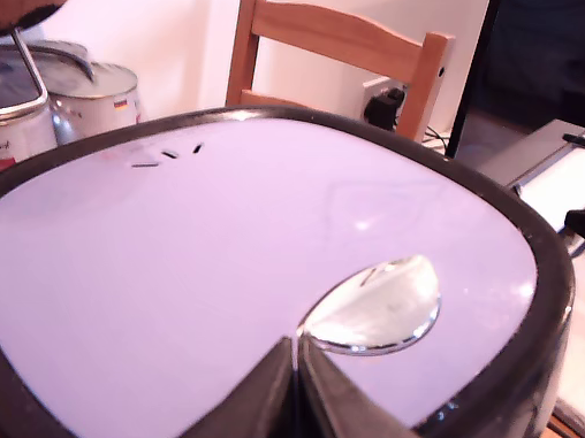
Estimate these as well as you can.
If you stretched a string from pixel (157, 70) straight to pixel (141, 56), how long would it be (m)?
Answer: roughly 0.039 m
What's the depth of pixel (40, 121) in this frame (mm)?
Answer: roughly 501 mm
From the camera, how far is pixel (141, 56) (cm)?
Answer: roughly 79.9 cm
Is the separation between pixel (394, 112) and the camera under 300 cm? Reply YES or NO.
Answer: YES
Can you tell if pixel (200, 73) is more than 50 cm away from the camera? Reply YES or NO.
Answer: YES
